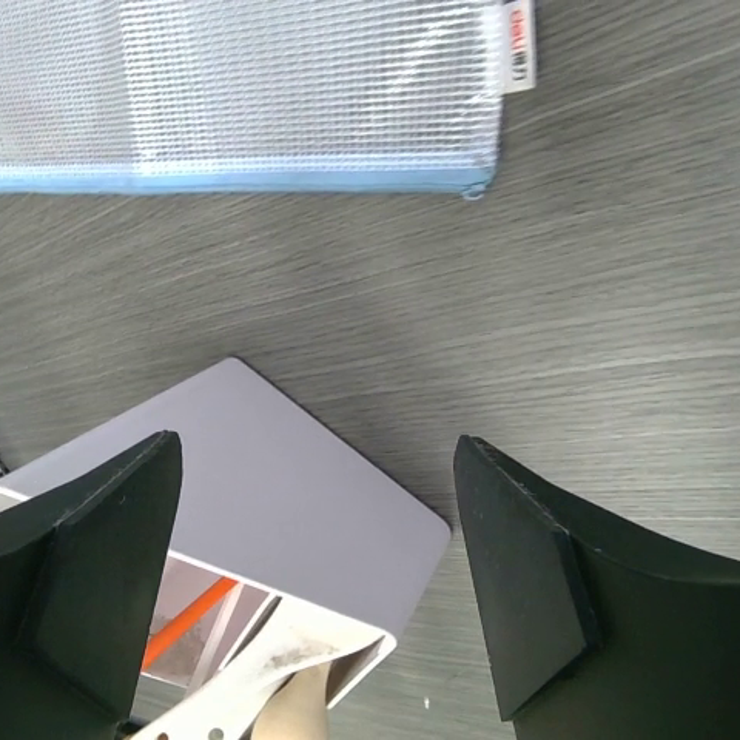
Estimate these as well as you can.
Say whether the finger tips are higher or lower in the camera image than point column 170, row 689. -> In the camera image, the finger tips appear higher than point column 170, row 689.
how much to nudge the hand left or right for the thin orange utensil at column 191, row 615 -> For the thin orange utensil at column 191, row 615: 54 mm to the left.
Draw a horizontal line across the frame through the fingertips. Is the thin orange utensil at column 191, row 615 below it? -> Yes.
